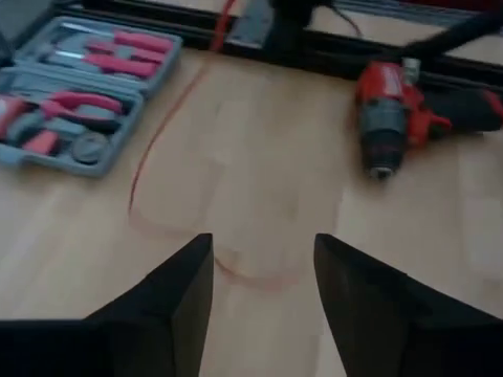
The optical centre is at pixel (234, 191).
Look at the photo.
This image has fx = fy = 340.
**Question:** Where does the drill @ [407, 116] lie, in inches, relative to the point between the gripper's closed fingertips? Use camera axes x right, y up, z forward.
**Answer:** (7.2, 4.0, 10.4)

